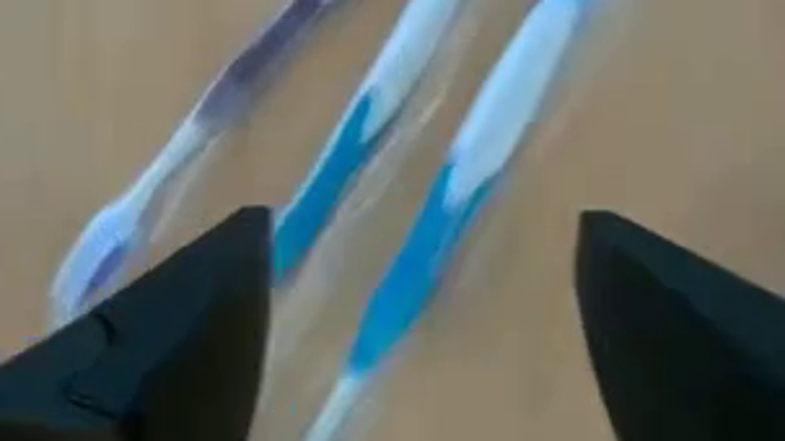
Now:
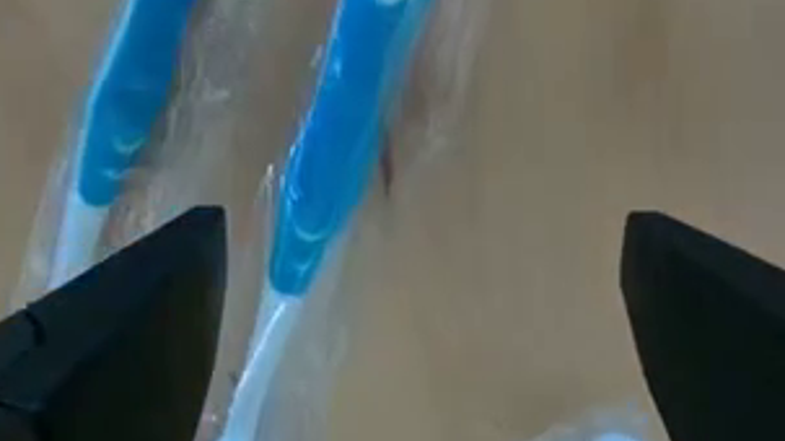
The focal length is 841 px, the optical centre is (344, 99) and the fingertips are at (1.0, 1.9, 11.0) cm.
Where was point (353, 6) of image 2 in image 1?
[430, 207]
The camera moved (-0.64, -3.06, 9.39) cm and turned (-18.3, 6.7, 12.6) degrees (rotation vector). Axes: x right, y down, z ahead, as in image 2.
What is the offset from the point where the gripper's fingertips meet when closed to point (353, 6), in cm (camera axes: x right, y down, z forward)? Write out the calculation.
In image 1: (430, 207)
Lens distortion: small
Corrected for the turn = (430, 207) rotated by (18.3, -6.7, -12.6) degrees = (324, -73)
Shift in y = -73 − 6 = -79 px
Pixels from centre = -73 − 99 = -172 px
Depth = (focal length × move down − pixels from centre × move ahead) / shift = (841 × (-3.06) − (-172) × 9.39) / (-79) = (-2573.46 − (-1615.08)) / (-79) = -958.38 / (-79) = 12.1 cm
Right of the camera = (x − centre x) × depth / focal length = (353 − 344) × 12.1 / 841 = 0.1 cm
Down from the camera = (y − centre y) × depth / focal length = (6 − 99) × 12.1 / 841 = -1.3 cm
Offset = (right, down, depth) − fingertips = (0.1, -1.3, 12.1) − (1.0, 1.9, 11.0) = (-0.9, -3.2, 1.1) cm
Between the fingers? no
